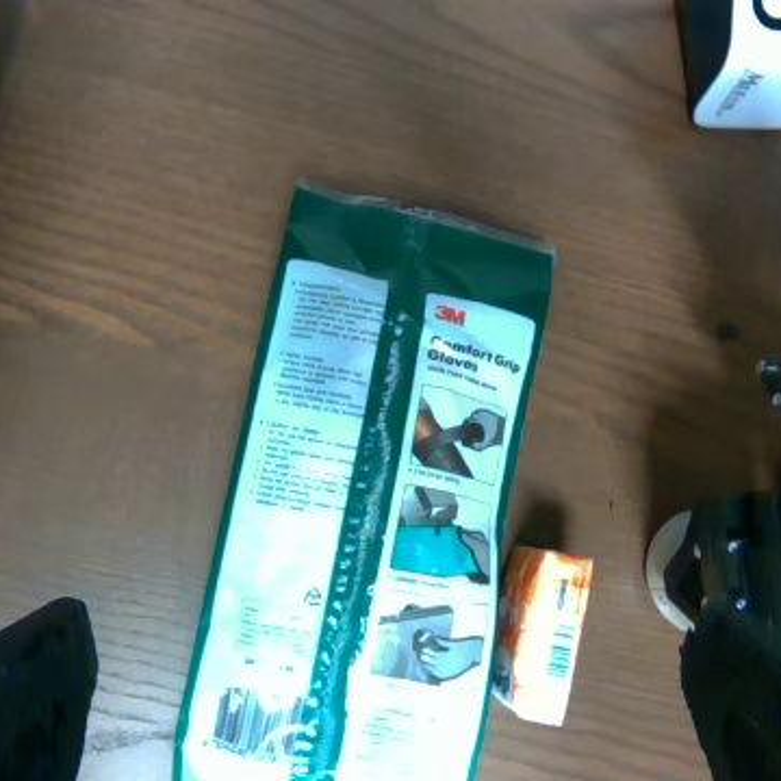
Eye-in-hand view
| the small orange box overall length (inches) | 3 |
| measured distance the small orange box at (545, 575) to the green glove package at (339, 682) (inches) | 4 |
